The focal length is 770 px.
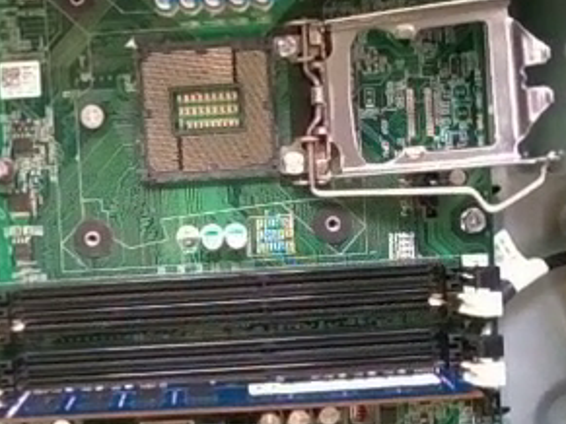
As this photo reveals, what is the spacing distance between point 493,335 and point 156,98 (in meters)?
0.12

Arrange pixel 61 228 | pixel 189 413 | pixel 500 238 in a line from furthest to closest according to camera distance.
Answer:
pixel 500 238
pixel 61 228
pixel 189 413

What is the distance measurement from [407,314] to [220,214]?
0.215 ft

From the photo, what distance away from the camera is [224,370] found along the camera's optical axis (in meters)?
0.24

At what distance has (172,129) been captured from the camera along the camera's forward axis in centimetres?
23.8

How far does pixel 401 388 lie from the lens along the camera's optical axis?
0.22m

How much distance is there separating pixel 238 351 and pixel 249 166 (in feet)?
0.19

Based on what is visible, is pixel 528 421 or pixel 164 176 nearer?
pixel 164 176

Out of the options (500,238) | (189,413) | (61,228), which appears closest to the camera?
(189,413)

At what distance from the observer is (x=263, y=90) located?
23.9cm

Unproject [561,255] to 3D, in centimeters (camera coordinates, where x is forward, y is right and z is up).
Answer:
(25.7, 8.7, -1.4)

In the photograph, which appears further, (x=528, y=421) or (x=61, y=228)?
(x=528, y=421)

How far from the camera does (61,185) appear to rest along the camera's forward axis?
0.774ft

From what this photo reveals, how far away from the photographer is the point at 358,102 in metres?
0.24

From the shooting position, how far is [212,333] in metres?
0.24

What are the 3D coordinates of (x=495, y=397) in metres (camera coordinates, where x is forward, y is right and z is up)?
(0.253, 0.066, -0.058)

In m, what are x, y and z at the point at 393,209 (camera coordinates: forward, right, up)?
(0.247, 0.034, 0.001)

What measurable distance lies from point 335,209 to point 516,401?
0.295ft

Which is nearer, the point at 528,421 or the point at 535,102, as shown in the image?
the point at 535,102

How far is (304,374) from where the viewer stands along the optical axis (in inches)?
9.24

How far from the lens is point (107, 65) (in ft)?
0.78

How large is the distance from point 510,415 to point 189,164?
13.5 centimetres

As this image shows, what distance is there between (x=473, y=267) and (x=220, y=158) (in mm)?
82
